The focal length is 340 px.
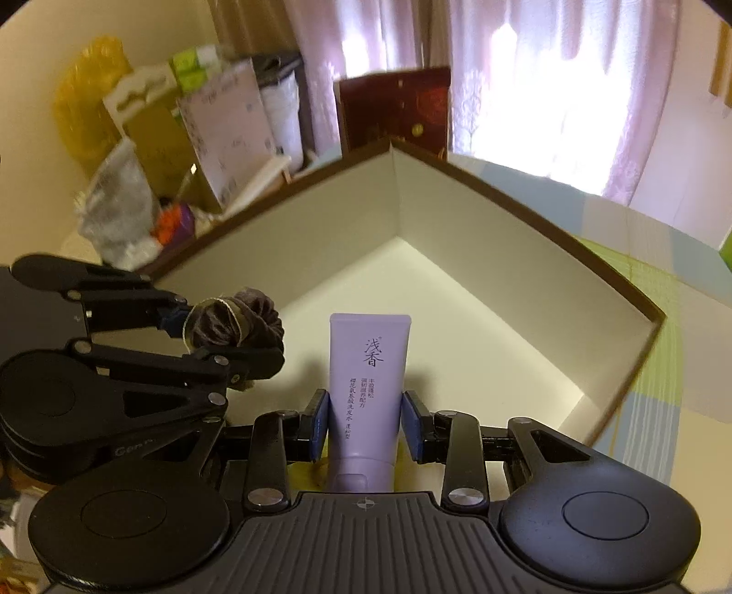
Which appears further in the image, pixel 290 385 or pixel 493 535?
pixel 290 385

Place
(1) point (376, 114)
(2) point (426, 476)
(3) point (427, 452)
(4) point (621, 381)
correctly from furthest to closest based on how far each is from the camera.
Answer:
(1) point (376, 114)
(2) point (426, 476)
(4) point (621, 381)
(3) point (427, 452)

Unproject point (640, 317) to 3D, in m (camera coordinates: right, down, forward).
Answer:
(0.156, 0.001, 0.147)

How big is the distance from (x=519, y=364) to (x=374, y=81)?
26.4 cm

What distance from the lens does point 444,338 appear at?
0.277 m

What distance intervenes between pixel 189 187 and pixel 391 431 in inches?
39.62

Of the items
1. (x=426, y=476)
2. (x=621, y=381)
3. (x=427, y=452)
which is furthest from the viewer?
(x=426, y=476)

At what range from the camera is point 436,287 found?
1.007 feet

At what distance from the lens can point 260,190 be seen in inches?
41.40

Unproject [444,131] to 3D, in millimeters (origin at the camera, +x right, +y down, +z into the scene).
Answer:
(78, -184, 298)

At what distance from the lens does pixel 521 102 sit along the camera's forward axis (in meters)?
0.967

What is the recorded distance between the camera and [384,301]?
1.000ft

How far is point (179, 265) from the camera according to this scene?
0.710 ft

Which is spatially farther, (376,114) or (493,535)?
(376,114)

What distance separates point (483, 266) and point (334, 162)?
0.468ft

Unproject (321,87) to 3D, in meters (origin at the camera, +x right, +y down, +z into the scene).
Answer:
(-0.187, -0.984, 1.220)

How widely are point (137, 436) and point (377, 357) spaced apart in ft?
0.319

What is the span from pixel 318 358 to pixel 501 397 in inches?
5.95

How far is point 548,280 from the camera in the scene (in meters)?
0.203

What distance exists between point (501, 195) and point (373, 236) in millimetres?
150

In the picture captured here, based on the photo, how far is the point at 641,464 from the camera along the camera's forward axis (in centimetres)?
18.9

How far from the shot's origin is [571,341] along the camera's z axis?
8.36 inches
